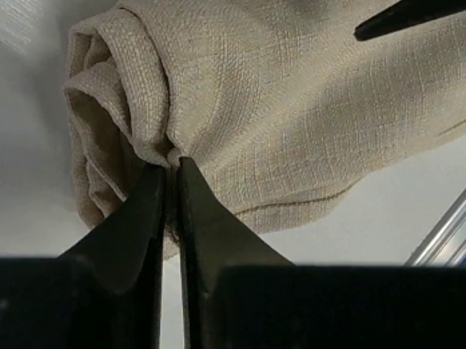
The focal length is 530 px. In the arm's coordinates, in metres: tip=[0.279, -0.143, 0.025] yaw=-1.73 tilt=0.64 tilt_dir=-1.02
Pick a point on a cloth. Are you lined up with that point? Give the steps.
Cloth: pixel (241, 72)
Spot straight below the gripper: (145, 147)
Error right in the picture ≈ 0.016 m
Error up in the picture ≈ 0.031 m
Picture right, in the arm's axes = (cos(yaw), sin(yaw)) = (cos(-1.73), sin(-1.73)) = (-0.159, -0.987)
Picture up, in the arm's axes = (-sin(yaw), cos(yaw)) = (0.987, -0.159)
Move = error right × picture right + error up × picture up = 0.016 × (-0.159, -0.987) + 0.031 × (0.987, -0.159) = (0.028, -0.021) m
Goal = tip + move = (0.279, -0.143) + (0.028, -0.021) = (0.307, -0.164) m
Length of the move = √(0.028² + (-0.021)²) = 0.035 m
Lined up (within 0.02 m)? 0.035 ≥ 0.02, so no
